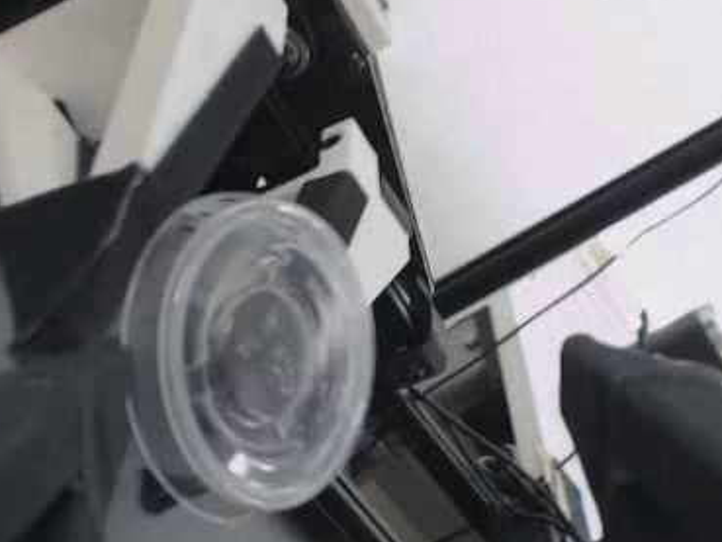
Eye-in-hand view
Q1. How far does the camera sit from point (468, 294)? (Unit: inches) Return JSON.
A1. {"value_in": 29.8}

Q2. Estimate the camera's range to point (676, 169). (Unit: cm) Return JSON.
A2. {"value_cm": 73.0}

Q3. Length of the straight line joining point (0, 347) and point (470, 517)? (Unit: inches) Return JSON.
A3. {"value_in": 16.8}

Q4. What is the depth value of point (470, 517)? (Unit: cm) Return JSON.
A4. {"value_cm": 81.3}

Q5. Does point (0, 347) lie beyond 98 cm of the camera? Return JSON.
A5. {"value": false}

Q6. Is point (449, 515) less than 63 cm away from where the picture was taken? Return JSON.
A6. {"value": false}

